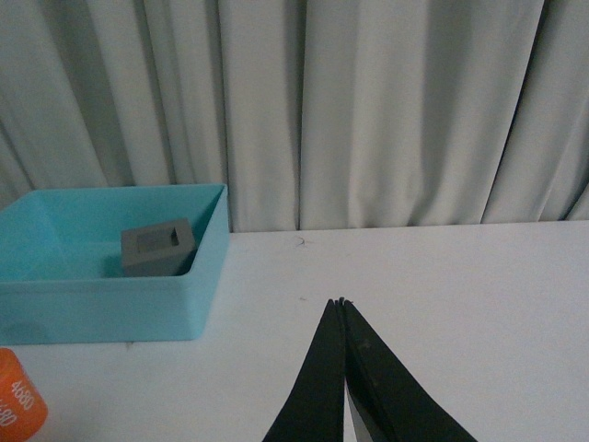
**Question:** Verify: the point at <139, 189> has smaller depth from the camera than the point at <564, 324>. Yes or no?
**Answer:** No

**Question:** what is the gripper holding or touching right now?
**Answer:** it doesn't look like it's holding or touching anything.

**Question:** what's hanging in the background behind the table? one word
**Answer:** curtain

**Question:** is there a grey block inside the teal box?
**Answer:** yes, there is

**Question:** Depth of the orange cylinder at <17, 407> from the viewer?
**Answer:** ~32.2 cm

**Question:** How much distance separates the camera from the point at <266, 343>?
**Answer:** ~43.3 cm

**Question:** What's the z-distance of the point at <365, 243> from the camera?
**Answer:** ~60.4 cm

